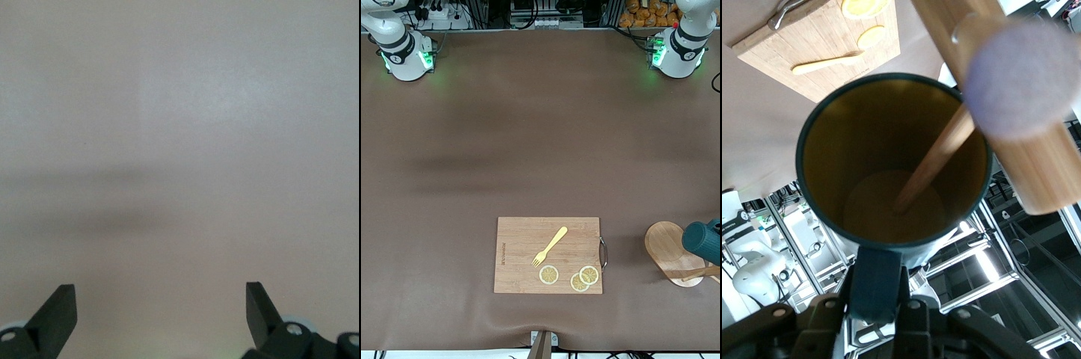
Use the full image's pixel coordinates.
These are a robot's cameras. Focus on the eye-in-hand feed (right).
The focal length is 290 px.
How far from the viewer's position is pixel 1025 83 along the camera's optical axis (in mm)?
85

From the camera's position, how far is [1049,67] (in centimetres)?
8.3

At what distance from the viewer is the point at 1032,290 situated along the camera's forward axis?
1.525m

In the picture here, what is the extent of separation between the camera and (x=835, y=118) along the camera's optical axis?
142mm

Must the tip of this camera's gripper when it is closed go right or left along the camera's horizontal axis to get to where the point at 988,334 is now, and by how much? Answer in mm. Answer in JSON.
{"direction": "right", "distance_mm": 43}

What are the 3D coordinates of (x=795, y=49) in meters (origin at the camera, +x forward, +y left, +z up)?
(0.441, 0.163, 0.200)

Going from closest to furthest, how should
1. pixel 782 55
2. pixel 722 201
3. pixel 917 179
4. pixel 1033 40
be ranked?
pixel 1033 40 < pixel 917 179 < pixel 782 55 < pixel 722 201

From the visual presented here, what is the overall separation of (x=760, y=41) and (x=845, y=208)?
0.316 metres

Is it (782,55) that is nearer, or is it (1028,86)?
(1028,86)

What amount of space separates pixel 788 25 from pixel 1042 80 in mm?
396

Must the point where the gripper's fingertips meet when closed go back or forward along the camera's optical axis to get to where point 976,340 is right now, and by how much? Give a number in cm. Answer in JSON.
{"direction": "back", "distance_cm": 6.7}

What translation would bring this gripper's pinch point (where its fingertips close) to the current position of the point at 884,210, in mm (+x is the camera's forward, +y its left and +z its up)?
(31, -2, 44)

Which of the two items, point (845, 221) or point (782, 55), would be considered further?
point (782, 55)

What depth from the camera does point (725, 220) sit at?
1079 mm

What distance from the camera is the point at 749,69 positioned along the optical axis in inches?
17.90

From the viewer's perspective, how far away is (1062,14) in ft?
4.369

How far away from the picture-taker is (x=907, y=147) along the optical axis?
0.181 m

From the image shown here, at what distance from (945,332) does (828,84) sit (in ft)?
2.031

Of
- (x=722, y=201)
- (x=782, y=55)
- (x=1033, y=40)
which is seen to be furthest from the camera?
(x=722, y=201)

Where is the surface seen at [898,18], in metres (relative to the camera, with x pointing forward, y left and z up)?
(0.545, 0.007, 0.303)

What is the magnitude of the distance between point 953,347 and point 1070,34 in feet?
0.360

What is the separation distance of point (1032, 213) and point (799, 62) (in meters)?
0.485

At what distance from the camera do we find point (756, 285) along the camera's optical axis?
41.05 inches

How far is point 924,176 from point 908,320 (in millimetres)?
63

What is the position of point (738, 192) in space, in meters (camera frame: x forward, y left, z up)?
(1.248, 0.716, -0.057)

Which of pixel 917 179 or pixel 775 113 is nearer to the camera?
pixel 917 179

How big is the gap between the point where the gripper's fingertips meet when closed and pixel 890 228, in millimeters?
41
